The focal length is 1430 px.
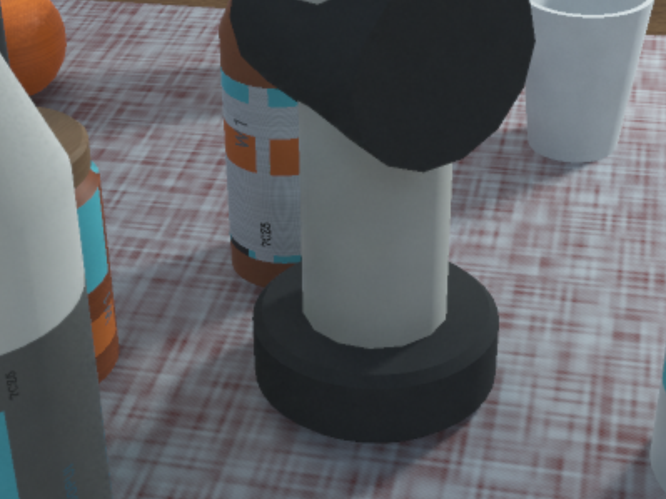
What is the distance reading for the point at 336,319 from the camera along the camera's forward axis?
57.9 cm

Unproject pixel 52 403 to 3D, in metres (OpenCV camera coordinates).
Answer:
(-0.080, 0.044, 0.404)

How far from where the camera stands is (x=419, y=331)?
0.58 meters

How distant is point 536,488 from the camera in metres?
0.56

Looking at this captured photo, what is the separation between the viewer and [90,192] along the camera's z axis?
572 millimetres

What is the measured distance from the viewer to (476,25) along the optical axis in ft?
1.66

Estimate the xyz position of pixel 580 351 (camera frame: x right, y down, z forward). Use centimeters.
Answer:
(10.9, 4.5, 63.7)

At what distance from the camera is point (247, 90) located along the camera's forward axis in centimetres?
62.9

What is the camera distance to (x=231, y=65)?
63.0 cm

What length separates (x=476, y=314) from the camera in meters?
0.60

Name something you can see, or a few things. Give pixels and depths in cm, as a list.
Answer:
- cup (583, 59): 74.2 cm
